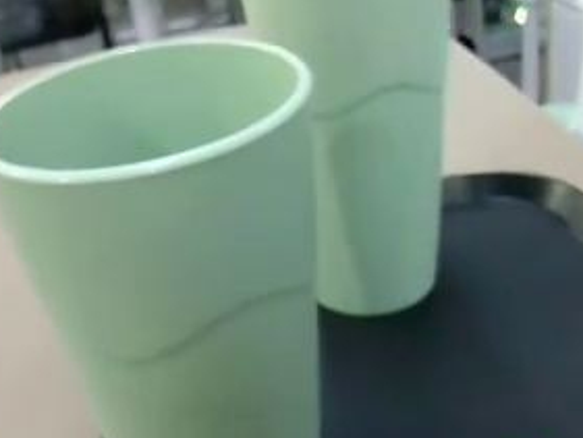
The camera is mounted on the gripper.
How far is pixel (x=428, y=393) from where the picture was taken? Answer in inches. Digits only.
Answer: 12.1
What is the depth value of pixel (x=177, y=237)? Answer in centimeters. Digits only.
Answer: 15.8
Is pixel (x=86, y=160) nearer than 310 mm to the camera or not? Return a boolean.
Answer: true
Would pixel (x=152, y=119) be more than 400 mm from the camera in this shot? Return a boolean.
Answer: false
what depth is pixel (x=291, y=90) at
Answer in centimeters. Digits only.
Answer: 19.5
